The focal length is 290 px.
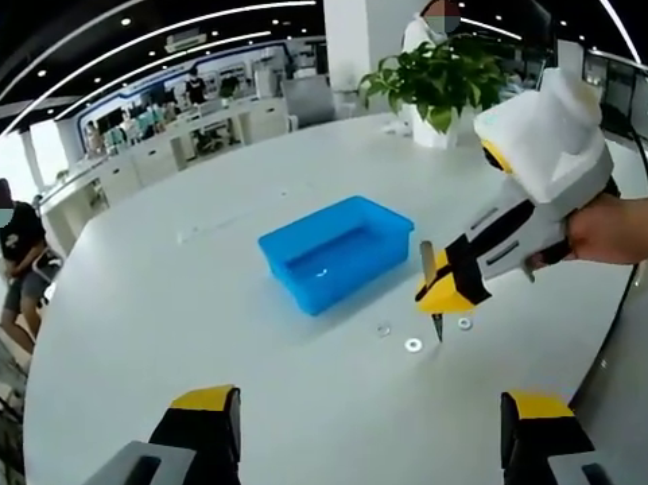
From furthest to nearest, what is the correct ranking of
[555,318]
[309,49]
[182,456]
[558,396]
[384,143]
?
[309,49] > [384,143] > [555,318] > [558,396] > [182,456]

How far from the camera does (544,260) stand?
15.3 centimetres

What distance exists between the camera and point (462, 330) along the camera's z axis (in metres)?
0.26

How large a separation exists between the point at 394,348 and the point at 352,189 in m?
0.38

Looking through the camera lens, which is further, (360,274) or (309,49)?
(309,49)

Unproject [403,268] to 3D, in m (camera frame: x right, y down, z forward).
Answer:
(0.102, 0.034, 0.357)

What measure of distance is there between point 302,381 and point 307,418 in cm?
3.9

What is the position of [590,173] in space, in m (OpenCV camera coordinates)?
(0.149, -0.043, 0.106)

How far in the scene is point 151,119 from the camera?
4085mm

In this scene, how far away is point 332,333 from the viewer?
296mm

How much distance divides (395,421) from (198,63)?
6102 mm

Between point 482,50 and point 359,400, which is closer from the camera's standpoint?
point 359,400

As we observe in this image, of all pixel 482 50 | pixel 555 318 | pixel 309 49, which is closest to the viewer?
pixel 555 318

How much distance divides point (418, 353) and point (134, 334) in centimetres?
38.7

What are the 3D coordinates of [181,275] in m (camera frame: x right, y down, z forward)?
(-0.240, 0.051, 0.430)

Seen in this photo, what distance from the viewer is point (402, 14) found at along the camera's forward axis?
2.20m

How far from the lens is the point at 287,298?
35.2 cm

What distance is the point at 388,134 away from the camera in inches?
35.26

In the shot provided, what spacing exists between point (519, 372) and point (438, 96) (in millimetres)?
637

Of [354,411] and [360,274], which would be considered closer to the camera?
[354,411]

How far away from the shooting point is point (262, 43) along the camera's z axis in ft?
15.27

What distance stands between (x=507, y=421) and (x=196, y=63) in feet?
20.18

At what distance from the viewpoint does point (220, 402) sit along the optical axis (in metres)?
0.09
